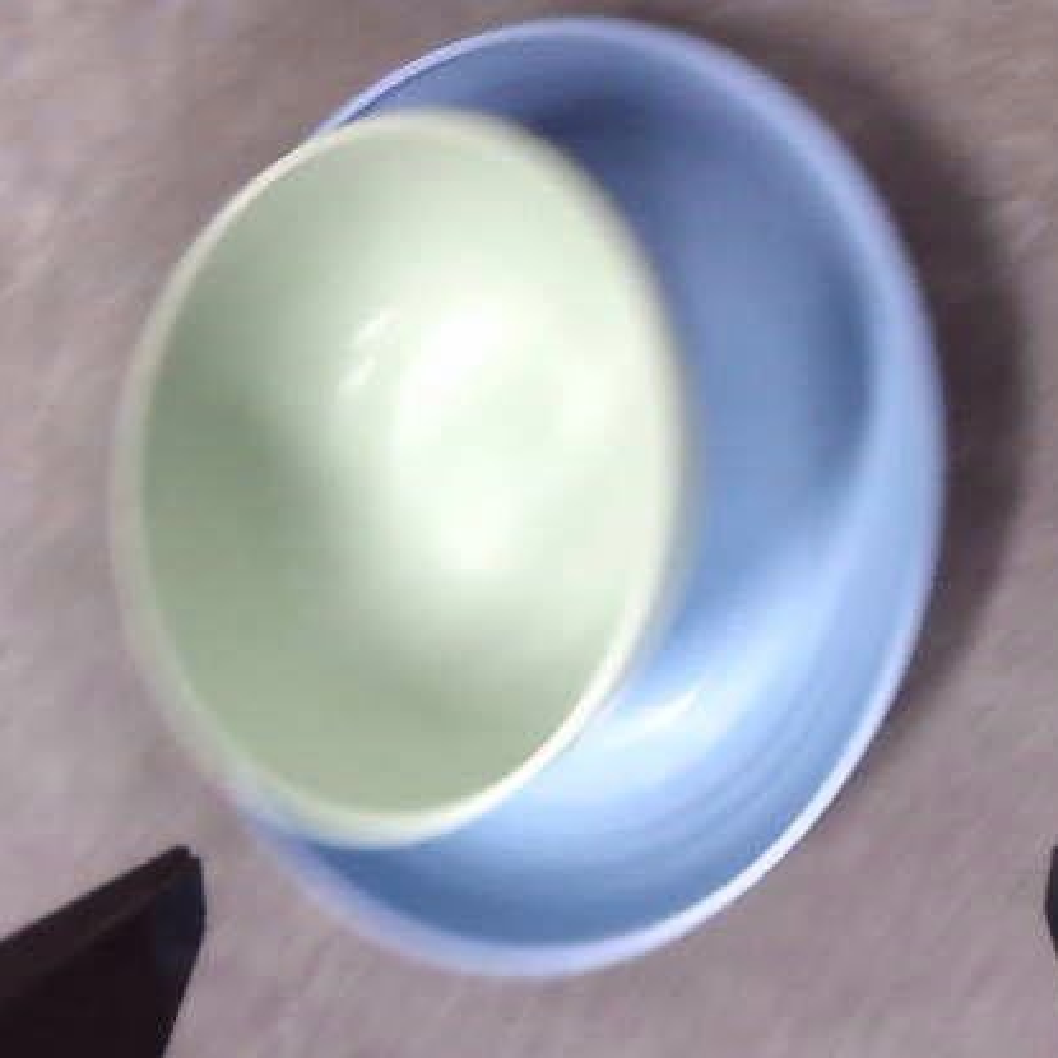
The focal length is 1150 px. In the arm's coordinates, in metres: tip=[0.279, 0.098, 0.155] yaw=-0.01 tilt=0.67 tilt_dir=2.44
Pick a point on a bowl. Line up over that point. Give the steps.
Bowl: pixel (404, 444)
Where the gripper would land: (957, 777)
Offset right in the image ≈ -0.138 m
Offset up in the image ≈ 0.077 m
Image right, in the arm's axes = (cos(yaw), sin(yaw)) = (cos(-0.01), sin(-0.01)) = (1.000, -0.010)
Image up, in the arm's axes = (-sin(yaw), cos(yaw)) = (0.010, 1.000)
Move = offset right * image right + offset up * image up = -0.138 * (1.000, -0.010) + 0.077 * (0.010, 1.000) = (-0.137, 0.078) m
New position = tip + move = (0.279, 0.098) + (-0.137, 0.078) = (0.142, 0.176) m
Distance to move = sqrt((-0.137)^2 + 0.078^2) = 0.158 m
Lined up to begin with (within 0.02 m)? 0.158 >= 0.02, so no
